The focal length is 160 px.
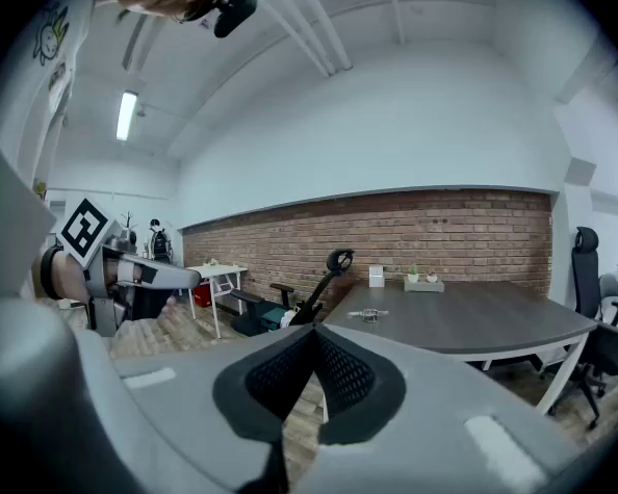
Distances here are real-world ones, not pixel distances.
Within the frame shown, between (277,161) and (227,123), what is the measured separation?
1.514 metres

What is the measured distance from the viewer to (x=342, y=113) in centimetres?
109.1

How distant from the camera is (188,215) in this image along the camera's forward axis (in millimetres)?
2532

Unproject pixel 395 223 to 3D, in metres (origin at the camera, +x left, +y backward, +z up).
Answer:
(-0.644, -1.071, 0.180)

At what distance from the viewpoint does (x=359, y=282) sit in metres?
1.117

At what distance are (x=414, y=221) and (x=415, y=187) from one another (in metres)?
0.240

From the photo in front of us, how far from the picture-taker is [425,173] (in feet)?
2.753

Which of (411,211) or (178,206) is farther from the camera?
(178,206)

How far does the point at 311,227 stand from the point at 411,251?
85.0 cm

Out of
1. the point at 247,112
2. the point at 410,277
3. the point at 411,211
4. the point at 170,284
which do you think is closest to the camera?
the point at 170,284

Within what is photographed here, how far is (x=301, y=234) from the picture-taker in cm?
147.6

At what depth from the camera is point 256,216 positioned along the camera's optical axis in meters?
1.765

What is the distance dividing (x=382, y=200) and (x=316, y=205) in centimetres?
56.2

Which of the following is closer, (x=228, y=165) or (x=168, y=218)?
(x=228, y=165)

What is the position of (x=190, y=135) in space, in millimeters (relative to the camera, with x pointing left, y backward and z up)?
(2288, -2272, 2154)

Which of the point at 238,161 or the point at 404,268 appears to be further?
the point at 238,161

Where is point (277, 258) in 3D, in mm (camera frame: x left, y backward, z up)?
(332, -1623, -119)

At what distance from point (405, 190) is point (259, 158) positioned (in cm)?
146.3

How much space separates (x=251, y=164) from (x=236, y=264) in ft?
4.098

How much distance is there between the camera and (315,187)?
123.8 centimetres

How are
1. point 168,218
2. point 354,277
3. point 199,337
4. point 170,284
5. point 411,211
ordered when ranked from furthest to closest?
point 168,218 > point 199,337 > point 354,277 > point 411,211 > point 170,284

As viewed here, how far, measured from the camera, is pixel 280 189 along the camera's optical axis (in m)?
1.418

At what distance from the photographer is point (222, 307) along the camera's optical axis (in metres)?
2.152
